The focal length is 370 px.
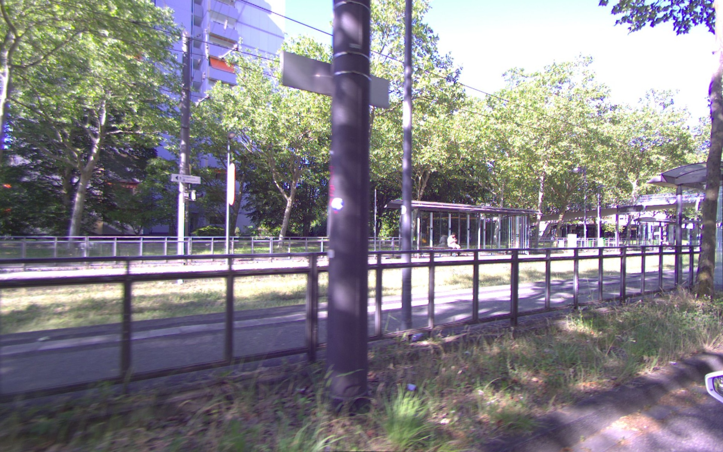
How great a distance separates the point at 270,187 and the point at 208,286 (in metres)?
23.7

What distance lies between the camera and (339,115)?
270 centimetres

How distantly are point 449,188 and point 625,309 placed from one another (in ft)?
126

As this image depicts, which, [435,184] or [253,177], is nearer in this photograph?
[253,177]

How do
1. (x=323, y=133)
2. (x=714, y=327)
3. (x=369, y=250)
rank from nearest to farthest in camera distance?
(x=323, y=133), (x=369, y=250), (x=714, y=327)

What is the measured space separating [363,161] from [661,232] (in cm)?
3990

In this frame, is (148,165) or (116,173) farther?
(116,173)

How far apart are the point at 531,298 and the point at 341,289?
4.29 m

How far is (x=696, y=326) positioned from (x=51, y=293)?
452 inches

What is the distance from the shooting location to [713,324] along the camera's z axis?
16.2 ft

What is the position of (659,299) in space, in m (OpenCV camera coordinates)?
(4.97, 1.14, 6.23)

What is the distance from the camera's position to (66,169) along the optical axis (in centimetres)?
2868

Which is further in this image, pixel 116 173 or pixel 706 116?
pixel 116 173

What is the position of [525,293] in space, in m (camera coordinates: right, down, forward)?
(2.97, 1.15, 6.81)

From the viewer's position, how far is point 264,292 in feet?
27.2

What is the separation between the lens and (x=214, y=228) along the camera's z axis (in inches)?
1766

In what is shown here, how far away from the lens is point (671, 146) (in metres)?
29.2

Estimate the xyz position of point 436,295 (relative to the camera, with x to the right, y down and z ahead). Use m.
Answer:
(1.26, 1.12, 6.46)

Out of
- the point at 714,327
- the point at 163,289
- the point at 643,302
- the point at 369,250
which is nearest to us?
the point at 369,250

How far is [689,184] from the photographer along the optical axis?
9.48m

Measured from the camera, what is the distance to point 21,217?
92.3 ft

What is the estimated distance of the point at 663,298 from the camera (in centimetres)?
609

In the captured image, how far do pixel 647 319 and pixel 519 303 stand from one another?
5.57ft
